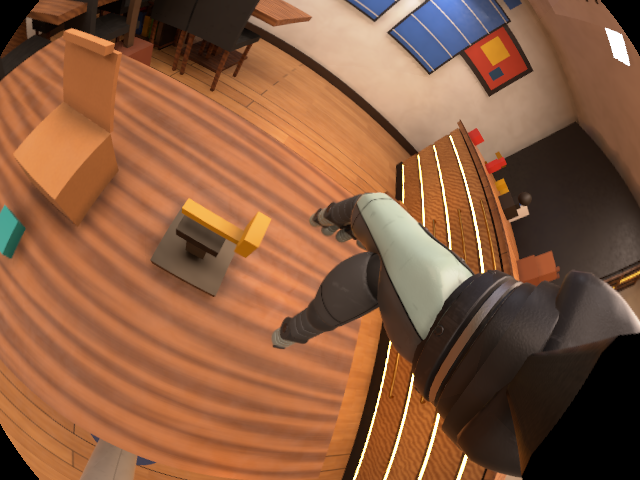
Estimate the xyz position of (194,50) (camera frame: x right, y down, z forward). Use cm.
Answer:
(-121.9, -184.0, 135.1)

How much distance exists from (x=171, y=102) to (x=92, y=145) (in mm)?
292

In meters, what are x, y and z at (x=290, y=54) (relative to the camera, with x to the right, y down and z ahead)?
(-0.396, -2.490, 2.242)

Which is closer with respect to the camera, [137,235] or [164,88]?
[137,235]

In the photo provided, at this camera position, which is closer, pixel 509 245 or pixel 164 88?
pixel 164 88

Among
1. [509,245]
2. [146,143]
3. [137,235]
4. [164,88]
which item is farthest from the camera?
[509,245]

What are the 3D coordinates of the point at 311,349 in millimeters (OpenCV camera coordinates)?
(-18, 235, 438)

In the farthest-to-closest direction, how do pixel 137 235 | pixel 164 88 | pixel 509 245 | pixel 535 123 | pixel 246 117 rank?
pixel 535 123, pixel 246 117, pixel 509 245, pixel 164 88, pixel 137 235

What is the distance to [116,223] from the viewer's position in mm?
283

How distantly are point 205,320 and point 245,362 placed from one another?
0.351 ft

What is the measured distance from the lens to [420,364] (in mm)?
60

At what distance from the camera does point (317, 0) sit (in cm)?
154.4

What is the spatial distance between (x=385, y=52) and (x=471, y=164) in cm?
178.3

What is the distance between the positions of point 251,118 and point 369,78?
186.9 cm

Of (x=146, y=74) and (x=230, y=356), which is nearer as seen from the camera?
(x=230, y=356)

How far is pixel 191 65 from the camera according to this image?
1.329 meters

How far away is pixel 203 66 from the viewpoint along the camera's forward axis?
4.590 ft

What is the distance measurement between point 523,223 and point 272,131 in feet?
9.645

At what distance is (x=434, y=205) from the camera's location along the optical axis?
1.811 metres

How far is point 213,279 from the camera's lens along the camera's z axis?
1.144 ft

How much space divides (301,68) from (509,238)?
9.746ft

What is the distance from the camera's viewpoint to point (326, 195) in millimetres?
608

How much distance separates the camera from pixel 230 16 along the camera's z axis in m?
0.828
